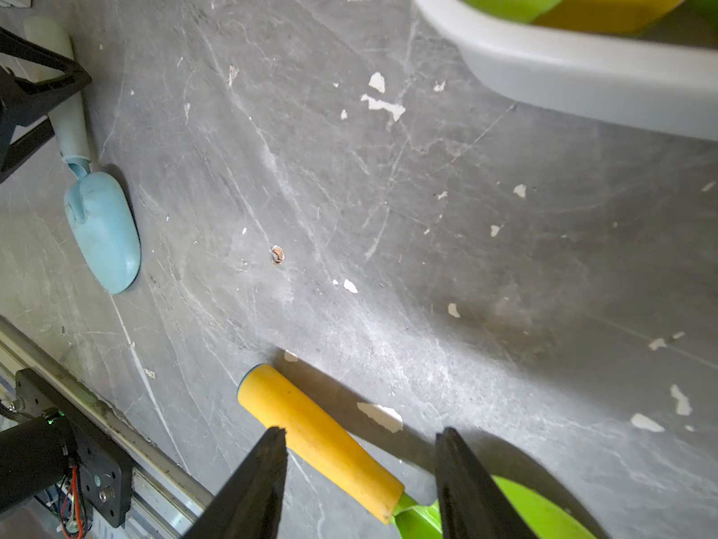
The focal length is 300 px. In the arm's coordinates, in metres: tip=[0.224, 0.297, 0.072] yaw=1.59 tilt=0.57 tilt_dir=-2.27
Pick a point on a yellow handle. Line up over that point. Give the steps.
Yellow handle: pixel (273, 399)
Where the gripper would land: (412, 365)
Gap right in the image ≈ -0.069 m
Gap up in the image ≈ -0.022 m
Image right, in the arm's axes = (cos(yaw), sin(yaw)) = (cos(1.59), sin(1.59)) = (-0.019, 1.000)
Image up, in the arm's axes = (-sin(yaw), cos(yaw)) = (-1.000, -0.019)
Move = gap right × image right + gap up × image up = -0.069 × (-0.019, 1.000) + (-0.022) × (-1.000, -0.019) = (0.023, -0.069) m
Target = tip + move = (0.224, 0.297) + (0.023, -0.069) = (0.247, 0.228) m
Length of the move = √(0.023² + (-0.069)²) = 0.073 m
Lined up to begin with (within 0.02 m)? 0.073 ≥ 0.02, so no
